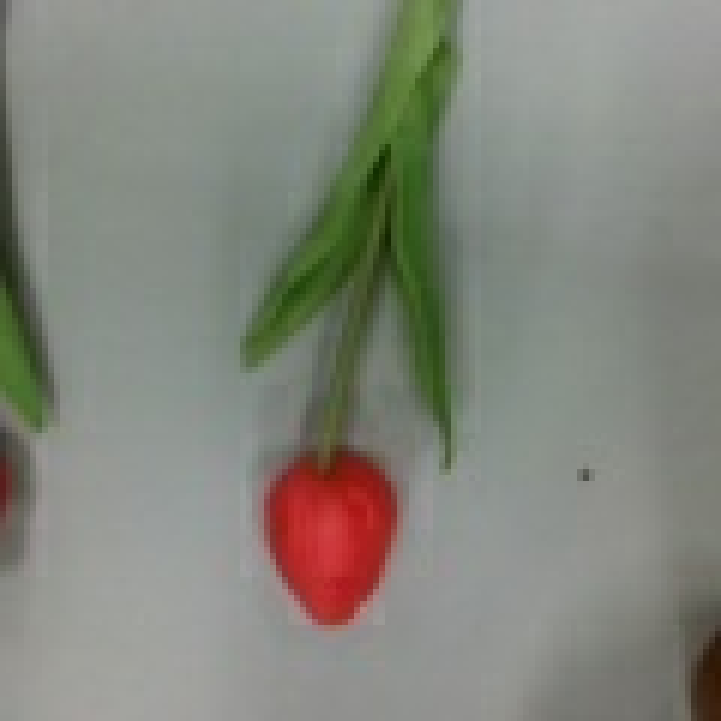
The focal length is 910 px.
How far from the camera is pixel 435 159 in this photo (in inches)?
8.65

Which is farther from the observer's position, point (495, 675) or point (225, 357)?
point (495, 675)

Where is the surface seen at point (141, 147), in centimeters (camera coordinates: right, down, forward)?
(-6.0, -5.8, 22.1)

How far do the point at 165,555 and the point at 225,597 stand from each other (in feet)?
0.070

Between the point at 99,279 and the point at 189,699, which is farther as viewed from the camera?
the point at 189,699

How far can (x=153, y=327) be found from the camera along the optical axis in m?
0.236

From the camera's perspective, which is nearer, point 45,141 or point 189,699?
point 45,141

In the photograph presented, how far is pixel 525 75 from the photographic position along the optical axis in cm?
21.3

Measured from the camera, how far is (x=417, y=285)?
212 mm

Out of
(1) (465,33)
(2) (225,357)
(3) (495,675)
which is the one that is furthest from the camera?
(3) (495,675)

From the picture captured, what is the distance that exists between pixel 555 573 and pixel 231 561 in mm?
93

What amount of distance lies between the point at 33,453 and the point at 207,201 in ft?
0.283

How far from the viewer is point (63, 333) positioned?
238 millimetres

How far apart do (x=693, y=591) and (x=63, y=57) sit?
0.708 ft

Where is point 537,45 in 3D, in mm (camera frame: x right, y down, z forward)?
(34, -79, 211)

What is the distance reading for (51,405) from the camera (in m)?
0.244

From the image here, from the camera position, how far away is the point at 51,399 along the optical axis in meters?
0.244

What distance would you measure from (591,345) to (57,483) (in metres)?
0.150

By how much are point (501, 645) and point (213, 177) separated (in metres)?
0.155

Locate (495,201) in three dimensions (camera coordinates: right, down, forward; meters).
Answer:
(0.026, -0.046, 0.223)

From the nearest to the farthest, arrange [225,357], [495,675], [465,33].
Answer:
[465,33] < [225,357] < [495,675]

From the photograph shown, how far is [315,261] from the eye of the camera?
0.709 ft

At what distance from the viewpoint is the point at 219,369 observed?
0.240 m
